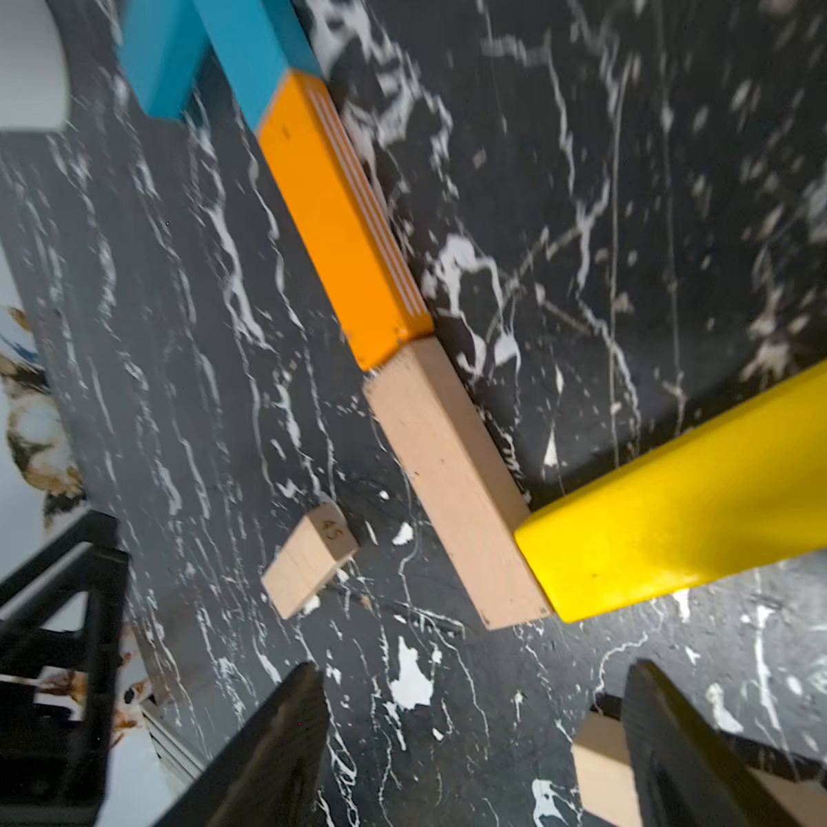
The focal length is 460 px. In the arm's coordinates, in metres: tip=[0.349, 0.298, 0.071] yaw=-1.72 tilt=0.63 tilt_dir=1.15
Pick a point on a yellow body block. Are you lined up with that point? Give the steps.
Yellow body block: at (806, 472)
Spot straight below the gripper: (568, 576)
Gap right in the picture ≈ 0.047 m
Gap up in the picture ≈ 0.042 m
Picture right, in the arm's axes = (cos(yaw), sin(yaw)) = (cos(-1.72), sin(-1.72)) = (-0.149, -0.989)
Picture up, in the arm's axes = (-sin(yaw), cos(yaw)) = (0.989, -0.149)
Move = gap right × picture right + gap up × picture up = 0.047 × (-0.149, -0.989) + 0.042 × (0.989, -0.149) = (0.035, -0.053) m
New position = tip + move = (0.349, 0.298) + (0.035, -0.053) = (0.384, 0.245) m
Length of the move = √(0.035² + (-0.053)²) = 0.064 m
Lined up (within 0.02 m)? 0.064 ≥ 0.02, so no
